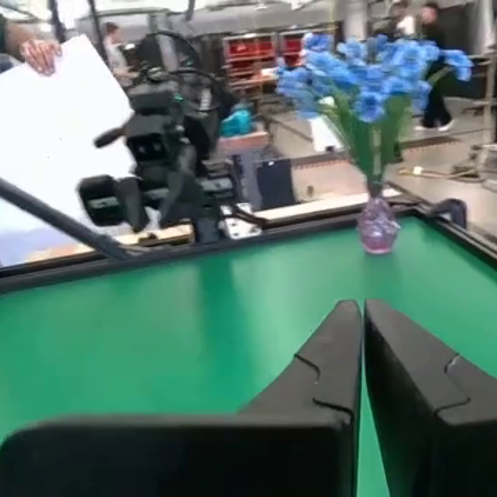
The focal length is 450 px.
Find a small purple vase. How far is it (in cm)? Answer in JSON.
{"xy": [377, 225], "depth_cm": 66.1}
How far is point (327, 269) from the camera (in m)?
0.645
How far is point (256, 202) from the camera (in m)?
2.128
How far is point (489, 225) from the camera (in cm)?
284.3
